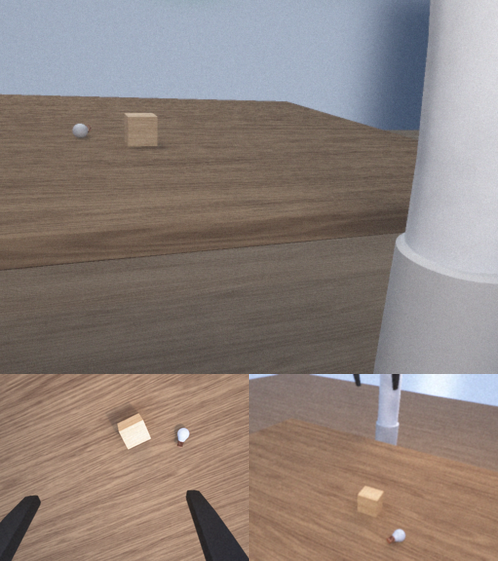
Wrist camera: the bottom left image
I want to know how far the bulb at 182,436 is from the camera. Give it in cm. About 34.3 cm.
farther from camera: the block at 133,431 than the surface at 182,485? no
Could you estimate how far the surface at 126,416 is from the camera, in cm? Roughly 33.7 cm from the viewpoint.
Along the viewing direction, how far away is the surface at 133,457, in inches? Looks like 15.0 in.
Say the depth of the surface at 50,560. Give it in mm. The depth is 516 mm.
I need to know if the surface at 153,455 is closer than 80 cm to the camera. yes
